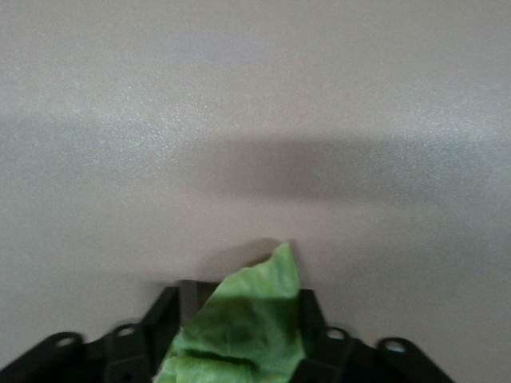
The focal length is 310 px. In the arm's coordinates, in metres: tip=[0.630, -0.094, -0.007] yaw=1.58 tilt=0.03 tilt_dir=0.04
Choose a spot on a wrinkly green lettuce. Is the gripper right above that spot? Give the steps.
Wrinkly green lettuce: at (243, 338)
Going straight down, the gripper lands at: (238, 311)
Error right in the image ≈ 0.004 m
Error up in the image ≈ -0.002 m
Image right, in the arm's axes = (cos(yaw), sin(yaw)) = (cos(1.58), sin(1.58)) = (-0.009, 1.000)
Image up, in the arm's axes = (-sin(yaw), cos(yaw)) = (-1.000, -0.009)
Move = error right · image right + error up · image up = 0.004 · (-0.009, 1.000) + (-0.002) · (-1.000, -0.009) = (0.002, 0.004) m
New position = tip + move = (0.630, -0.094) + (0.002, 0.004) = (0.632, -0.090) m
Distance to move = √(0.002² + 0.004²) = 0.004 m
Lined up (within 0.02 m)? 0.004 < 0.02, so yes
